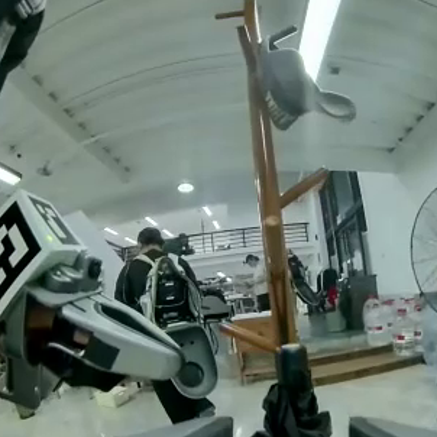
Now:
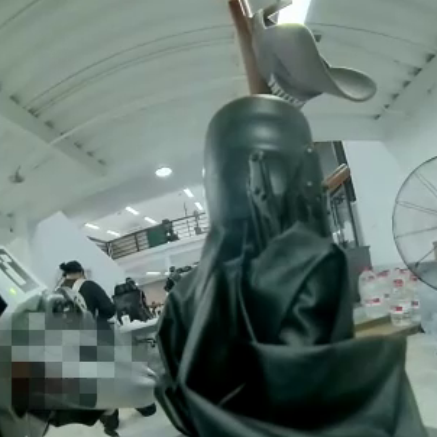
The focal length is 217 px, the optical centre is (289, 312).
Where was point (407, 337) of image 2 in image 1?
[408, 367]
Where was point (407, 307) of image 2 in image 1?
[409, 337]
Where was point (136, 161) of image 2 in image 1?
[159, 173]
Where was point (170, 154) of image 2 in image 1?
[191, 170]
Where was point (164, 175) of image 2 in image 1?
[185, 191]
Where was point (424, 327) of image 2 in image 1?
[426, 358]
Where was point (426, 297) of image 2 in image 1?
[429, 327]
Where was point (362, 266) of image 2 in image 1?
[368, 294]
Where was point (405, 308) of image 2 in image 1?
[408, 338]
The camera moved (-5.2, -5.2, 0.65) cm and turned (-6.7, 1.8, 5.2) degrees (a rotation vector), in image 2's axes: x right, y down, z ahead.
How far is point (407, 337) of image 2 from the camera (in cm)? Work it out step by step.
In image 1: (408, 367)
Lens distortion: too large to triangulate
Estimated depth ~ 224.1 cm
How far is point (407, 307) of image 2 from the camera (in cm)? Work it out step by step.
In image 1: (409, 337)
Lens distortion: too large to triangulate
Estimated depth ~ 234.1 cm
